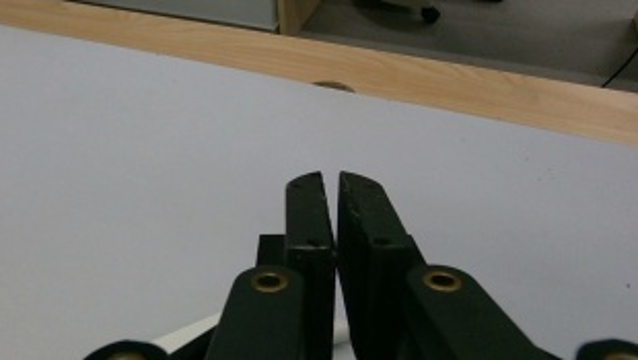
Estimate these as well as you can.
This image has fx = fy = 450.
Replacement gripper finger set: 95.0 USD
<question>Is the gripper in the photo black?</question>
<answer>Yes, the gripper is black.</answer>
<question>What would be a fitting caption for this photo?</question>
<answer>A black robotic gripper reaches over a pale work surface with a wooden edge.</answer>
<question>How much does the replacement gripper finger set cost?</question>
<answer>The replacement gripper finger set costs 95.0 USD.</answer>
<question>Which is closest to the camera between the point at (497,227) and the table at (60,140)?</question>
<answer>point at (497,227)</answer>
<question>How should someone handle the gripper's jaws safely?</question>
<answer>Keep fingers clear of the jaws.</answer>
